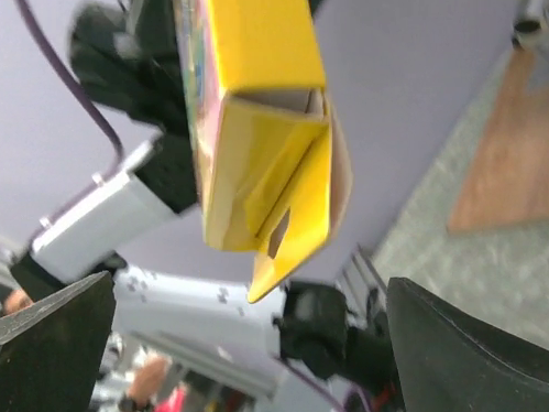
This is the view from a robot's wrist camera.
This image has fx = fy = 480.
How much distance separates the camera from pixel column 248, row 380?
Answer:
828 millimetres
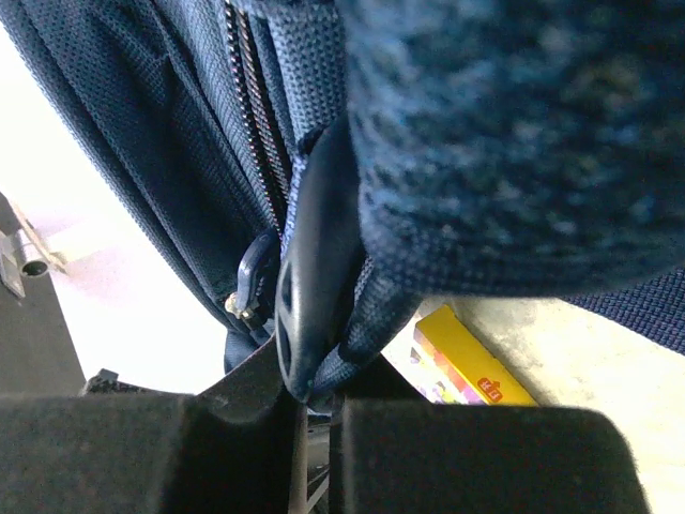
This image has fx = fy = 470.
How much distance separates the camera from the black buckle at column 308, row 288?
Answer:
75 millimetres
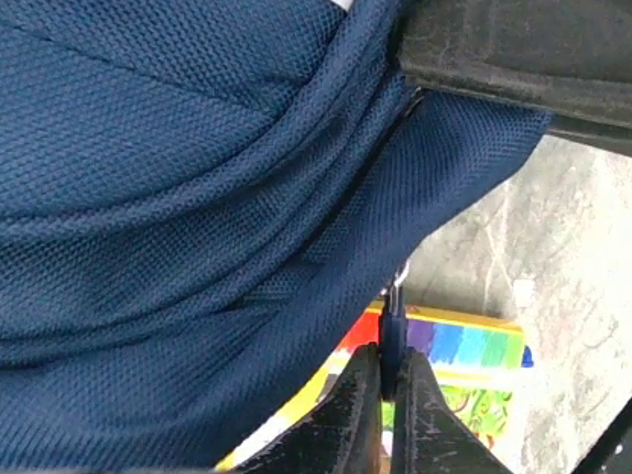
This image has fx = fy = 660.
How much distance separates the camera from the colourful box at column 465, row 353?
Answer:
199 millimetres
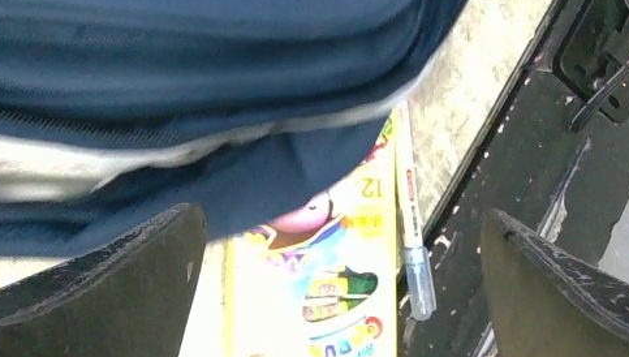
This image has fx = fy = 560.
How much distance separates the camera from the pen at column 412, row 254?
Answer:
322 millimetres
